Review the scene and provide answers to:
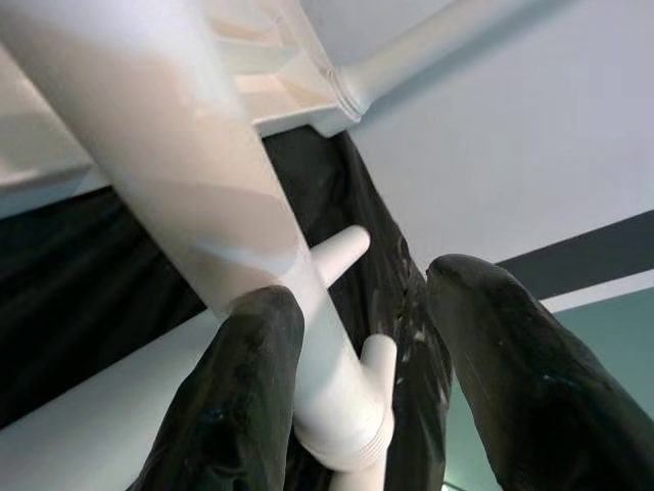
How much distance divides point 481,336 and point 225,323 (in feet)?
0.153

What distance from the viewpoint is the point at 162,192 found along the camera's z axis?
0.085 m

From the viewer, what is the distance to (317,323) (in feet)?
0.391

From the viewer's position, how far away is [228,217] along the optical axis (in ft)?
0.300

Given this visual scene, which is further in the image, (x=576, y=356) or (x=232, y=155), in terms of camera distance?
(x=232, y=155)

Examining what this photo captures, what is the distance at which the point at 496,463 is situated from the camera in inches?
2.74

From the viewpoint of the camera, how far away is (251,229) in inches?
3.75

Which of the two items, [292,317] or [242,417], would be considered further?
[292,317]

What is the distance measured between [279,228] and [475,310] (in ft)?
0.161

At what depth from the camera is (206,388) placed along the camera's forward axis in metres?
0.063

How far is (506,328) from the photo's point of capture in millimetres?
66

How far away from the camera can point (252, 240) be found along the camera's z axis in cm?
9.6

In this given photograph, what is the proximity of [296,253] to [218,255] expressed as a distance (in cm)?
2.2

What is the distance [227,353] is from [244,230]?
0.108 feet

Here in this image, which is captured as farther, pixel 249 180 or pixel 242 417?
pixel 249 180

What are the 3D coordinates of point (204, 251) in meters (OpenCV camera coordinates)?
(-0.028, 0.003, 0.092)

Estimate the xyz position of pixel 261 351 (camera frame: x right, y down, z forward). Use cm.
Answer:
(-1.1, 1.9, 7.0)

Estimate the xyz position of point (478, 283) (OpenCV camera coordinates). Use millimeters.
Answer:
(28, 8, 79)

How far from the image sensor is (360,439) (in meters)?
0.153

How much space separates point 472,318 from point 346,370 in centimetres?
7.5
